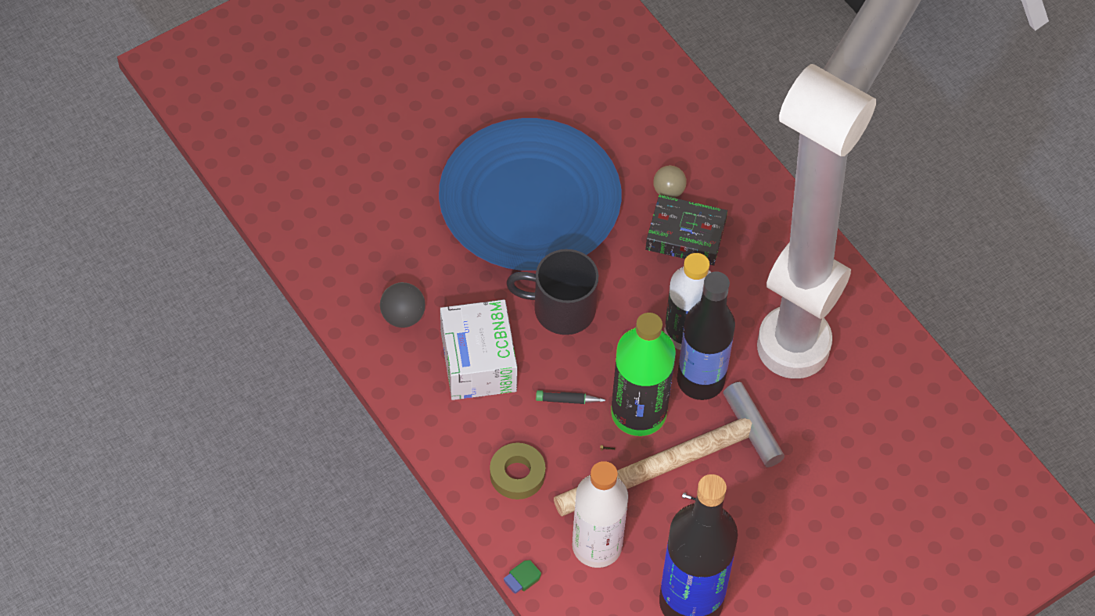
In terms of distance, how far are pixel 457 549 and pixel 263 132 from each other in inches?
29.97

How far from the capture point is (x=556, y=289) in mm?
3027

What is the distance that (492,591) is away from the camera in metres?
3.526

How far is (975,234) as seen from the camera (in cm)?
386.6

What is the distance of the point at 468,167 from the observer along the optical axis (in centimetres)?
310.7

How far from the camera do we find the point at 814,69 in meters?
2.468

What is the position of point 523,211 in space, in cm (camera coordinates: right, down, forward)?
(-3.1, -12.5, 308.6)

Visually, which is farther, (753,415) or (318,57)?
(318,57)

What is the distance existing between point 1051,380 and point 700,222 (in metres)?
0.926

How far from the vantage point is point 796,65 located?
13.222ft

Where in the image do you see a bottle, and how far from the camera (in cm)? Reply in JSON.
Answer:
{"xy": [707, 341], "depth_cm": 283.3}

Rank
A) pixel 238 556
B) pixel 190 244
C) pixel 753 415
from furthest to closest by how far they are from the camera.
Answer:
pixel 190 244
pixel 238 556
pixel 753 415

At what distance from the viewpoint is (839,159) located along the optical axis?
8.301 ft

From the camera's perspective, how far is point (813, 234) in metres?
2.683

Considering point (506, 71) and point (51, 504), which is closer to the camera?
point (506, 71)

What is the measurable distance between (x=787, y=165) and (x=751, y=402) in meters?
1.069

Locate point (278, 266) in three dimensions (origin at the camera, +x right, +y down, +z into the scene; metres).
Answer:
(-0.342, -0.053, 3.040)

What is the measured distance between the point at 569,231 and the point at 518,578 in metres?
0.493
